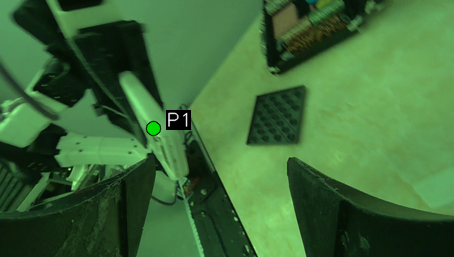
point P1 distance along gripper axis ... 3.1 centimetres
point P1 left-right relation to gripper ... Left
